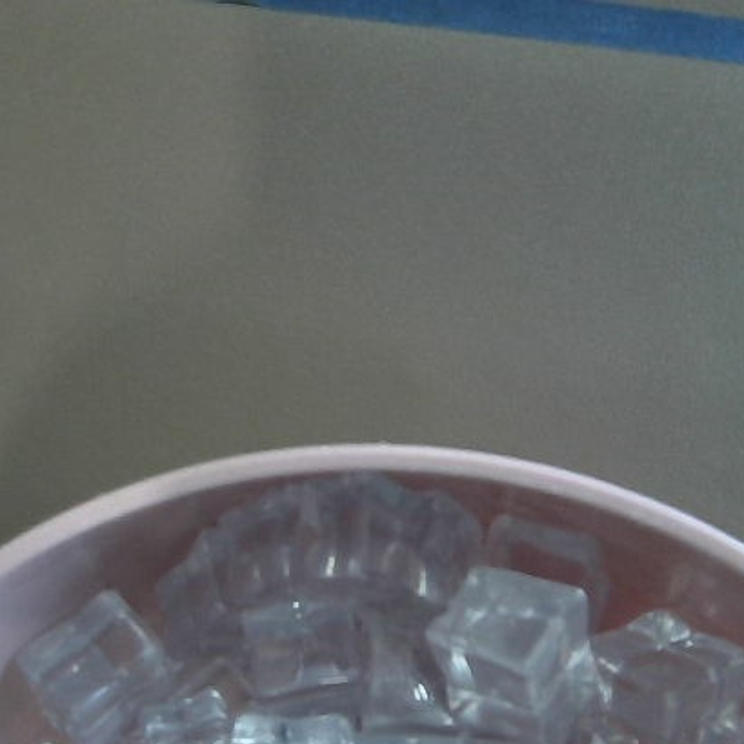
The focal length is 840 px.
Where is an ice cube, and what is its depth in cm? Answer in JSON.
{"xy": [97, 664], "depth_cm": 17.6}
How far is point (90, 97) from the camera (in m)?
0.21
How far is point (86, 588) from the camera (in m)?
0.17
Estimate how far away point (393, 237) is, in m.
0.21
